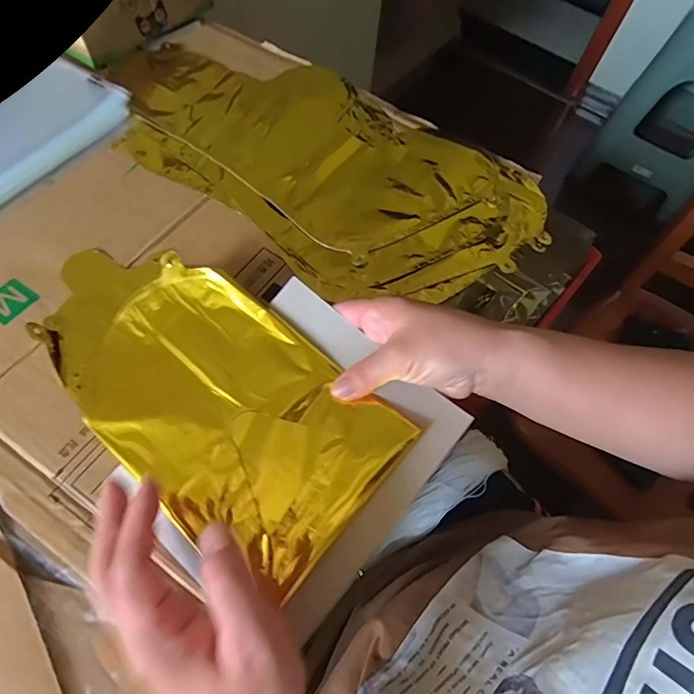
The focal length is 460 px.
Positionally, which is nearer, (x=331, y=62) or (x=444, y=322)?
(x=444, y=322)

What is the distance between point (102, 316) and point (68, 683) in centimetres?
23.8

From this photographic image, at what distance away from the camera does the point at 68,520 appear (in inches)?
11.75

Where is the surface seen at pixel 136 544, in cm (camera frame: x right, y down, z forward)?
(-10.1, 9.5, 22.0)

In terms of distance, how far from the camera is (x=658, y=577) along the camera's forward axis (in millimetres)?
214

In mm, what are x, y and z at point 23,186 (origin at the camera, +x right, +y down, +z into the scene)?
(-301, -149, 428)

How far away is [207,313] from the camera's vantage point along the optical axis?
339 mm

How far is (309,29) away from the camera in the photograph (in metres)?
1.294

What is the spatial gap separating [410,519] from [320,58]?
133.2 centimetres

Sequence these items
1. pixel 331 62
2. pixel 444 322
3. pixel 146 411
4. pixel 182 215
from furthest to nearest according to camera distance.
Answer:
pixel 331 62, pixel 182 215, pixel 146 411, pixel 444 322

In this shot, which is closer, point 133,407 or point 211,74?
point 133,407

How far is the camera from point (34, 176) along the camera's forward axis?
43.2 centimetres

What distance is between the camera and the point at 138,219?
1.353ft

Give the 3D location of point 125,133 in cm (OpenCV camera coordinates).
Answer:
(-22.4, -21.6, 46.3)

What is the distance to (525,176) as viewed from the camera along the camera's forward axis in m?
0.477

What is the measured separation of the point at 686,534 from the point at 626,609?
0.086 meters

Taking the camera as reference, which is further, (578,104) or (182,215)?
(578,104)

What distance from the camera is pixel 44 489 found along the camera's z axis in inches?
12.02

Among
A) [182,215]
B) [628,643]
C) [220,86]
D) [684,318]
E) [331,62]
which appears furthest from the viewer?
[331,62]

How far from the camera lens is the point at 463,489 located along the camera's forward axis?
19.77 inches

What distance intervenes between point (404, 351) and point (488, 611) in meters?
0.189

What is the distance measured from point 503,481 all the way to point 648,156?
1561 mm

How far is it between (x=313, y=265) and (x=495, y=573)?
284 millimetres
